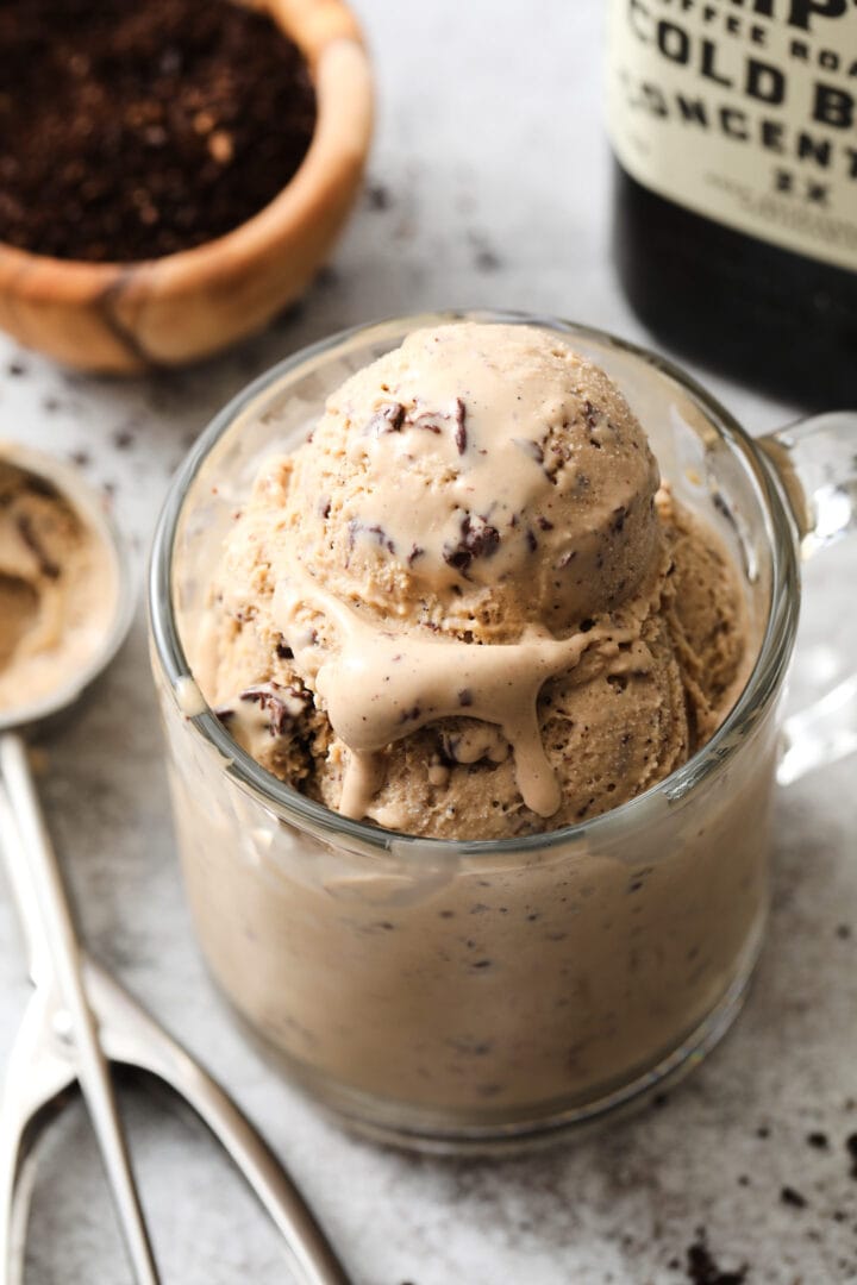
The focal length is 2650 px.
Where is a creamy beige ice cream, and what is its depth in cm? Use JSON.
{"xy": [470, 716], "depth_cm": 33.8}
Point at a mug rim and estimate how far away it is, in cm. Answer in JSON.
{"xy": [519, 844], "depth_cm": 33.2}
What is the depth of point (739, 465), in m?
0.38
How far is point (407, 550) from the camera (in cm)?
33.9
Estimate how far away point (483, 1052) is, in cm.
37.6
